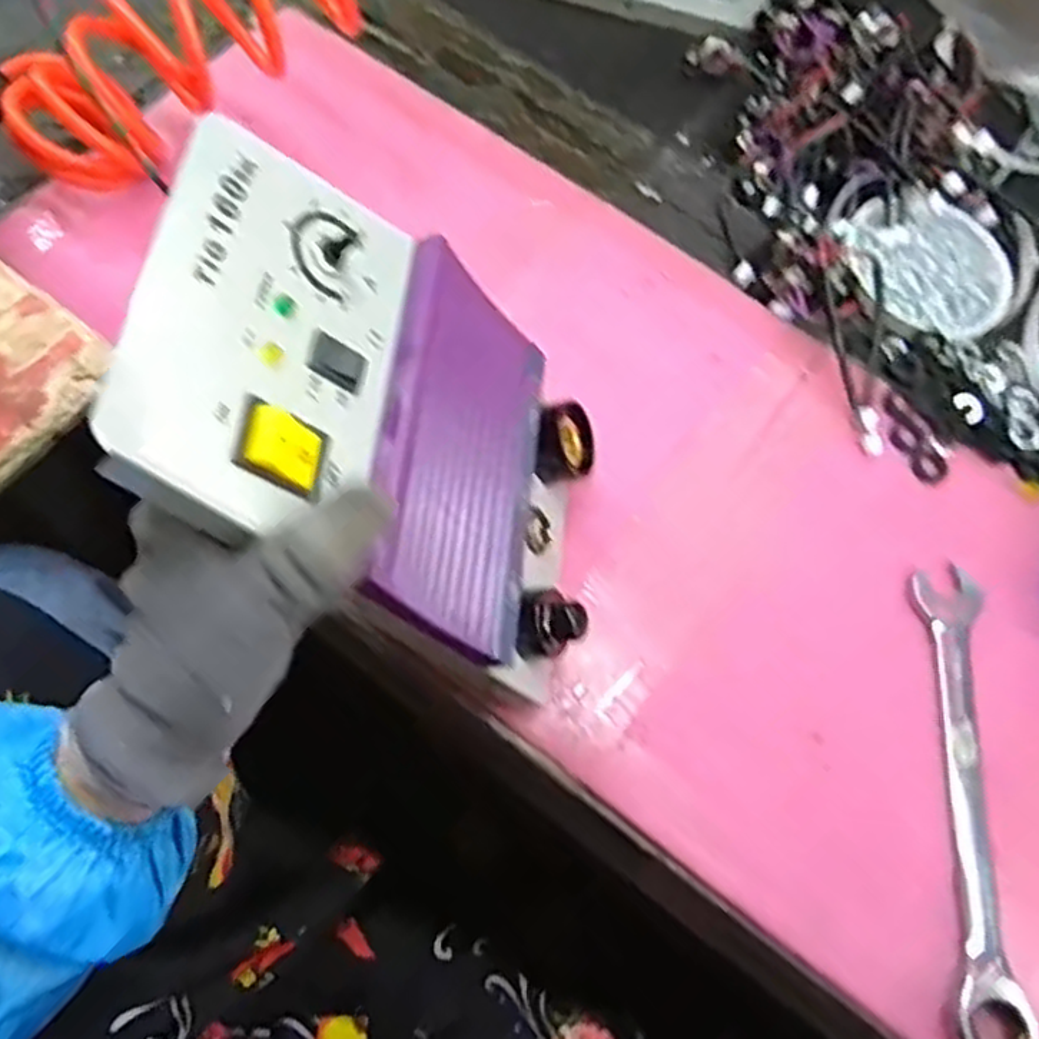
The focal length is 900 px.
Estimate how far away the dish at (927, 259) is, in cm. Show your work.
Opposite edges: (843, 263), (1011, 263)
Physical size: about 9.9 cm
Size in pixels = 1011 - 843 = 168 px
Distance = focal length * physical size / size in pixels = 900 * 9.9 / 168 = 53.0 cm
